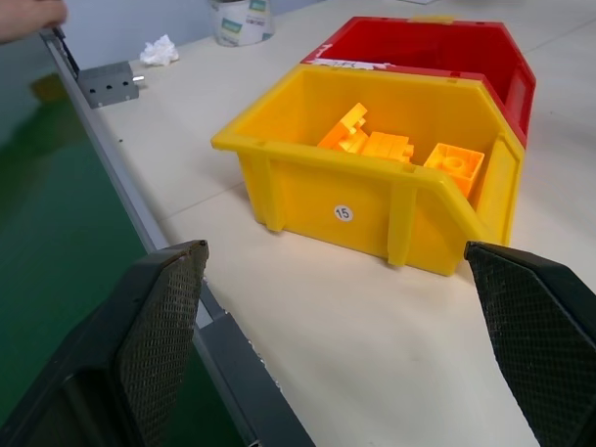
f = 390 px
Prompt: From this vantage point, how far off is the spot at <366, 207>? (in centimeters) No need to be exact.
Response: 22 centimeters

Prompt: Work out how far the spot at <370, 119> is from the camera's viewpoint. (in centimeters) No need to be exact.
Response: 30 centimeters

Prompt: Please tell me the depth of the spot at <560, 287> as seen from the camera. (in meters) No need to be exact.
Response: 0.07 meters

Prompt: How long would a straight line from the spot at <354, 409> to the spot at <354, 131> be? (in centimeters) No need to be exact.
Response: 19 centimeters

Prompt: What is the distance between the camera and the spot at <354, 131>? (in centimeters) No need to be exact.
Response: 28 centimeters

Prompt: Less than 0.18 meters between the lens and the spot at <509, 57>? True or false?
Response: False

